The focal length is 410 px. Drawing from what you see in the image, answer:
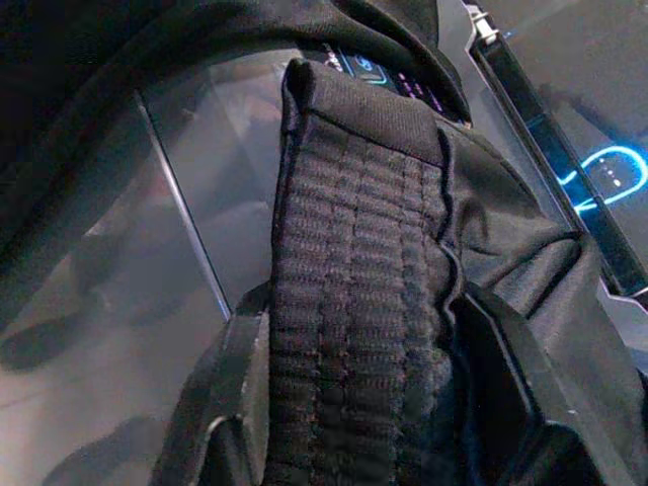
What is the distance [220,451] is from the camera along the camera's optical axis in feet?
0.21

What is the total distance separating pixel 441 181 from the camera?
11.3 cm

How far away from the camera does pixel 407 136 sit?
0.11 m

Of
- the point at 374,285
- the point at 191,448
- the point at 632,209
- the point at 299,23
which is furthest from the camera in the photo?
the point at 632,209

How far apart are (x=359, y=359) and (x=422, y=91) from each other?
13.9 centimetres

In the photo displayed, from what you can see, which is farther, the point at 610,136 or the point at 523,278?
the point at 610,136

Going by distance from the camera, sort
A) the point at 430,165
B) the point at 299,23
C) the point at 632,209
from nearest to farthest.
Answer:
1. the point at 430,165
2. the point at 299,23
3. the point at 632,209

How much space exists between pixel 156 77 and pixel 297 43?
5.3 cm

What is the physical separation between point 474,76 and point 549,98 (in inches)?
3.08

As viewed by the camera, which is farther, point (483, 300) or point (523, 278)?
point (523, 278)

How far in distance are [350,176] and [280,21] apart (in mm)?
81

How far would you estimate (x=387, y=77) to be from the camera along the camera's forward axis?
0.561 ft

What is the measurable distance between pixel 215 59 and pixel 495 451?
138 millimetres

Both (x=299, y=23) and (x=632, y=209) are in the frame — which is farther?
(x=632, y=209)

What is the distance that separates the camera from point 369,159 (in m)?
0.10

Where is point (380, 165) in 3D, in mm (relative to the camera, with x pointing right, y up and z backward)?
(14, 19, -104)

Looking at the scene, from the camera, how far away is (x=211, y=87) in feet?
0.45

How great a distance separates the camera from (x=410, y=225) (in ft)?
0.33

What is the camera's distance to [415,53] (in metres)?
0.18

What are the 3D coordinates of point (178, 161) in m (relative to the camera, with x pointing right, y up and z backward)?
(-0.046, 0.025, -0.129)

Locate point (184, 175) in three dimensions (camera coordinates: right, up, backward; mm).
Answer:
(-44, 20, -127)

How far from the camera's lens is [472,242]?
122 mm

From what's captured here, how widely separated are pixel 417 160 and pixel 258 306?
0.06 metres
